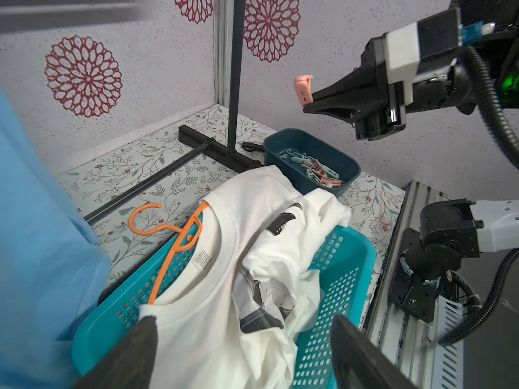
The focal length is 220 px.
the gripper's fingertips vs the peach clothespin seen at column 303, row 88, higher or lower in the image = lower
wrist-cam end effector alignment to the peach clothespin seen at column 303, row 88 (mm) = right by 59, up by 78
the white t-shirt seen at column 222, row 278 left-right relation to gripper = left
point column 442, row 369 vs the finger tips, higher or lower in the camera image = lower
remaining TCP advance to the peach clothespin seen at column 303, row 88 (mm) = 203
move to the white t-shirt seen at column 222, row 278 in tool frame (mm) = left by 33, down by 122, forward by 147
